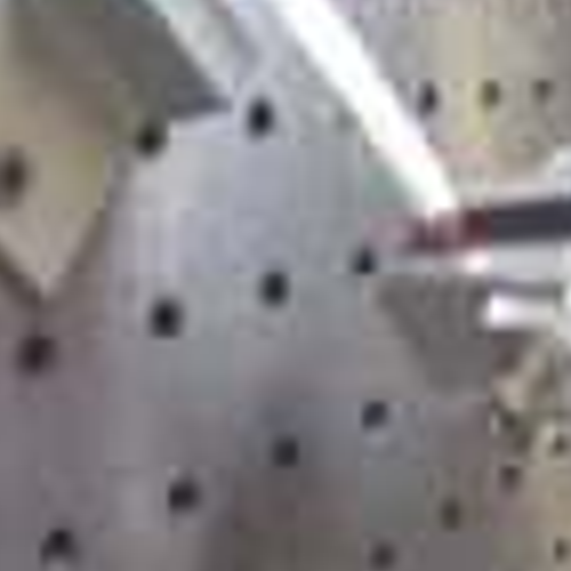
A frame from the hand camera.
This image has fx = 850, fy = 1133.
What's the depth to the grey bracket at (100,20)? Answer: 119 mm
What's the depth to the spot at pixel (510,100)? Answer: 209 mm
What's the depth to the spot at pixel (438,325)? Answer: 127 mm
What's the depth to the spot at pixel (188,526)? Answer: 148 mm
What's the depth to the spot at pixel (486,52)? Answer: 202 mm
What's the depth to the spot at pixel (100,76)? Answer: 131 mm
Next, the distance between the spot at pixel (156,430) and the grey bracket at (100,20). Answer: 54 mm
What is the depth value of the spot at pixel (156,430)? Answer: 143 mm
